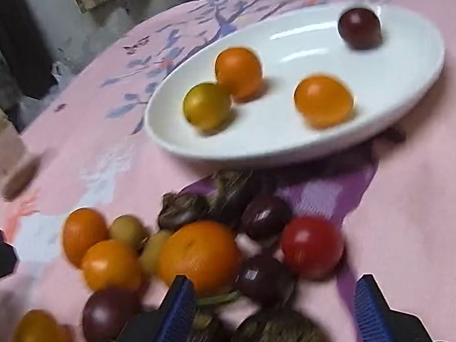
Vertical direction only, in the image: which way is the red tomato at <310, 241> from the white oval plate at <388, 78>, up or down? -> down
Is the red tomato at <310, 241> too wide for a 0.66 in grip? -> yes
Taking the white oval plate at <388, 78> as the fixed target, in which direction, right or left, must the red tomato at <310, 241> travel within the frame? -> right
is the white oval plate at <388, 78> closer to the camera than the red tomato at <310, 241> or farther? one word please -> farther
